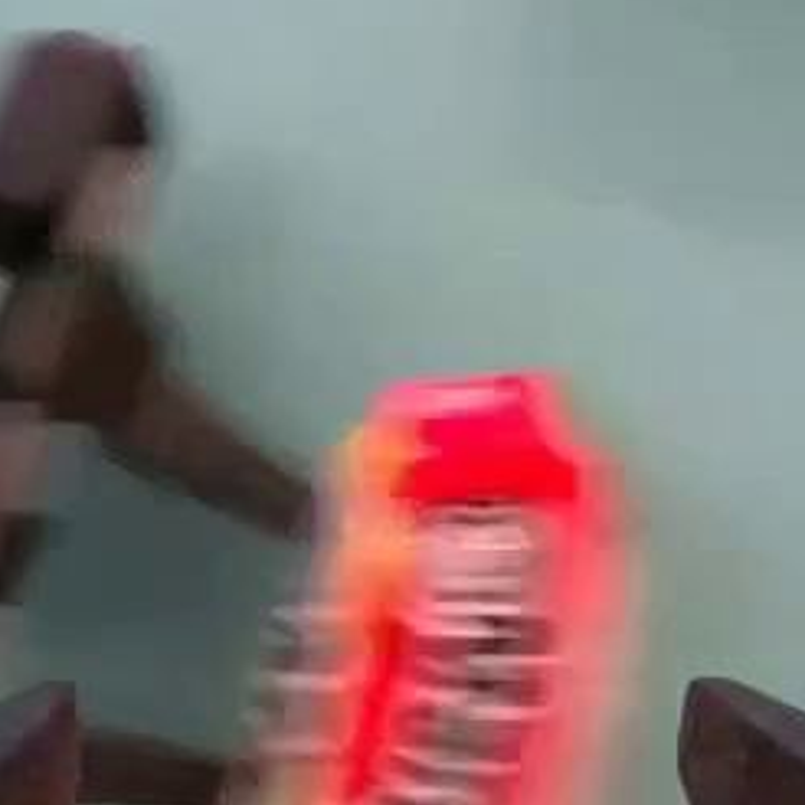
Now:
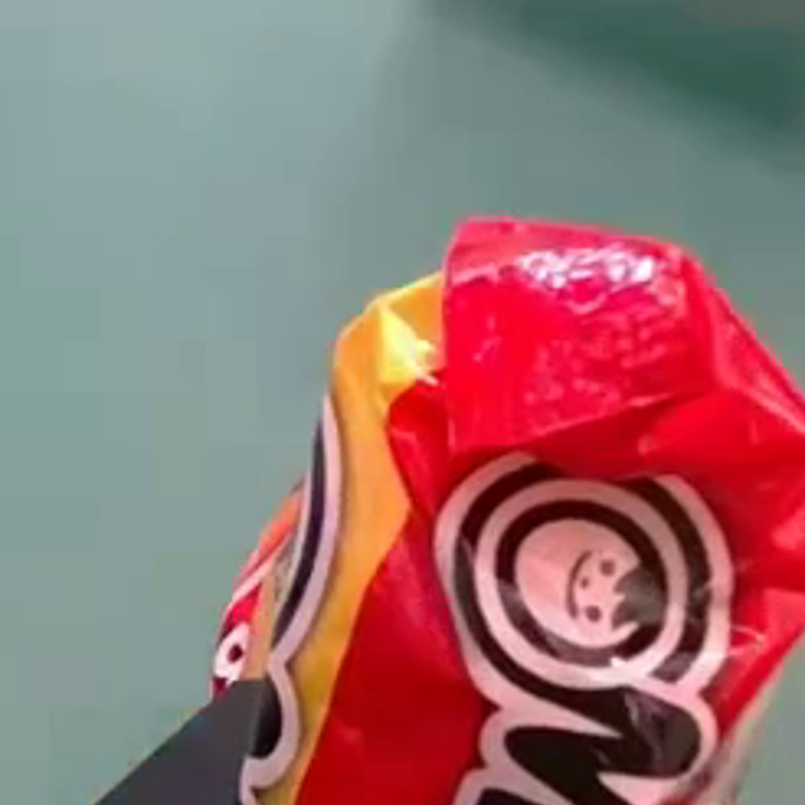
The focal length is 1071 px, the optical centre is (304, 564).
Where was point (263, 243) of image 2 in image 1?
[439, 70]
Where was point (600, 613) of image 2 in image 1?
moved
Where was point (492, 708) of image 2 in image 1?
moved
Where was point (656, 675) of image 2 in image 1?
moved
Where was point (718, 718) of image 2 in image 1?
moved
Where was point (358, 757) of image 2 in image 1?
moved
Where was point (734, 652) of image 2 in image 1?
moved
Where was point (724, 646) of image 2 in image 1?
moved
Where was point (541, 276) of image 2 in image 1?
moved
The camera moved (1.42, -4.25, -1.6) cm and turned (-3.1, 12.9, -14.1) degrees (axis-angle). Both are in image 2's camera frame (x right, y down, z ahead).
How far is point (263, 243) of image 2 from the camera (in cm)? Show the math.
In image 1: (439, 70)
Lens distortion: small
Without the rotation = (439, 70) rotated by (3.1, -12.9, 14.1) degrees = (325, 26)
Shift in y = 26 − 243 = -217 px
Pixels from centre = 26 − 564 = -538 px
Depth = (focal length × move down − pixels from centre × move ahead) / shift = (1071 × (-4.25) − (-538) × (-1.6)) / (-217) = (-4551.75 − 860.8) / (-217) = -5412.55 / (-217) = 24.9 cm
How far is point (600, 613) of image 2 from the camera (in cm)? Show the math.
In image 1: it moved, so can't triangulate
Estimated depth ≈ 6.2 cm
